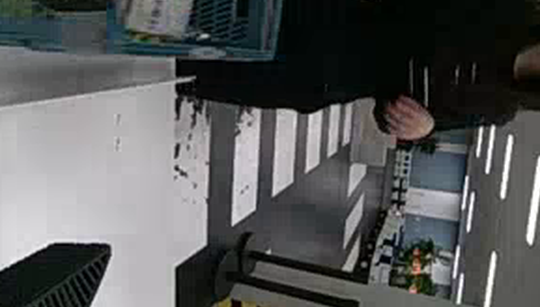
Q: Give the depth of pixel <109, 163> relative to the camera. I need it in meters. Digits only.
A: 0.570
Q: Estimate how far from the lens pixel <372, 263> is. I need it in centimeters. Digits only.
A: 905.1
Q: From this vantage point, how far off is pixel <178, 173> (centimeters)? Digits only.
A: 208.6
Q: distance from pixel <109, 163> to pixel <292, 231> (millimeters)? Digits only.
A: 3643
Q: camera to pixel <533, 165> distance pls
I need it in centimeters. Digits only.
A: 595.7
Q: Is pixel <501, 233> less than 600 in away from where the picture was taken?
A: yep
